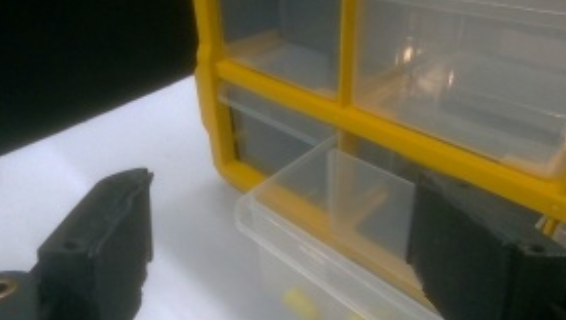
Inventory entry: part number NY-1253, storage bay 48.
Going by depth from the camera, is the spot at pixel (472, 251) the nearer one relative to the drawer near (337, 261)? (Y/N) Y.
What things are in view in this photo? A yellow-framed cabinet with clear drawers, a white surface, two dark gripper fingers and something small and yellow in the open drawer.
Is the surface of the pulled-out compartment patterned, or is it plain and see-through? Plain and see-through
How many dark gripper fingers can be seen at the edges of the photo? Two
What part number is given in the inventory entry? The part number is NY-1253.
